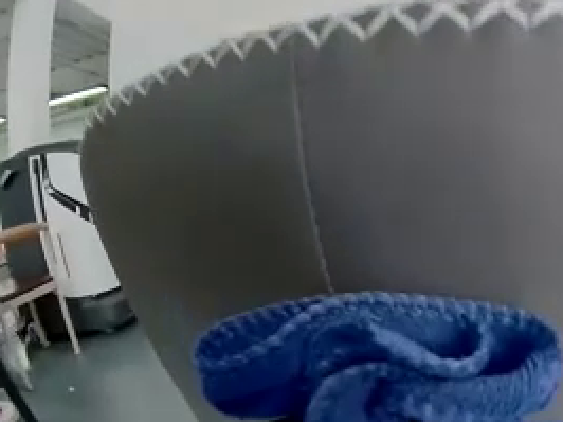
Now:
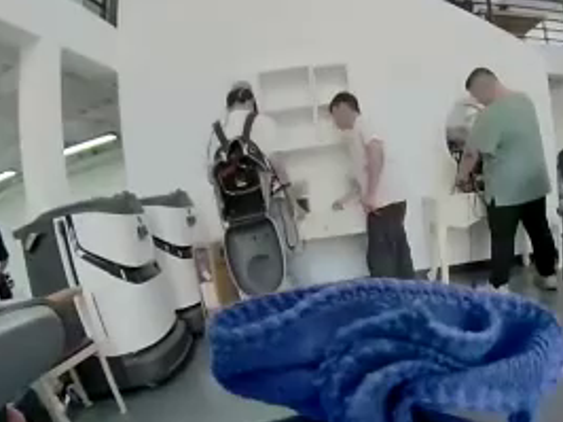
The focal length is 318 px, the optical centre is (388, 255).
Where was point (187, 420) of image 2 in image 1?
[141, 369]
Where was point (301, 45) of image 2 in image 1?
[295, 8]
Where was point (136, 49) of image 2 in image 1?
[134, 1]
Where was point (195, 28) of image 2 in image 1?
out of view
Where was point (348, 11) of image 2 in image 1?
out of view
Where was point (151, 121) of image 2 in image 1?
[138, 73]
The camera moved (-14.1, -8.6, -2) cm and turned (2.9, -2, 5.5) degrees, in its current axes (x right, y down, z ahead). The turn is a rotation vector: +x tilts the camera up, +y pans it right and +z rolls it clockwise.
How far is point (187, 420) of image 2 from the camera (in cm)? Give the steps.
Same point in image 1: (141, 369)
Lens distortion: too large to triangulate
Depth ≈ 121.5 cm
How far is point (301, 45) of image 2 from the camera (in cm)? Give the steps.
Same point in image 1: (295, 8)
Lens distortion: too large to triangulate
Depth ≈ 221.7 cm
